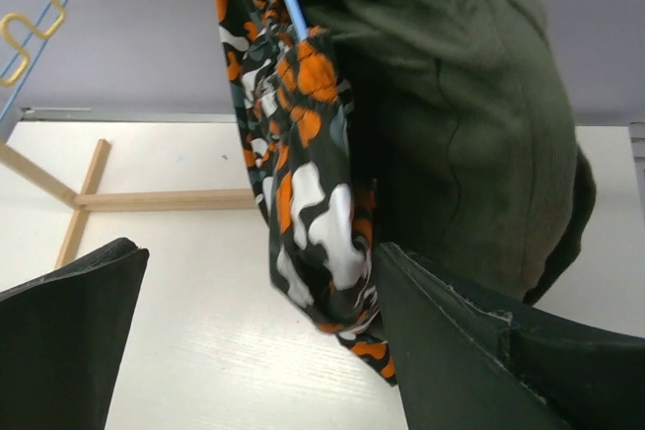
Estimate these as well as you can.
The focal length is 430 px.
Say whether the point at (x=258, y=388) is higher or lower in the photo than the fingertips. lower
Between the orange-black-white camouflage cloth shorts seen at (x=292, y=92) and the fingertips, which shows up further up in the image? the orange-black-white camouflage cloth shorts seen at (x=292, y=92)
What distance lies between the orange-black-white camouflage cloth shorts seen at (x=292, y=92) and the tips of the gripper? 5.8 cm
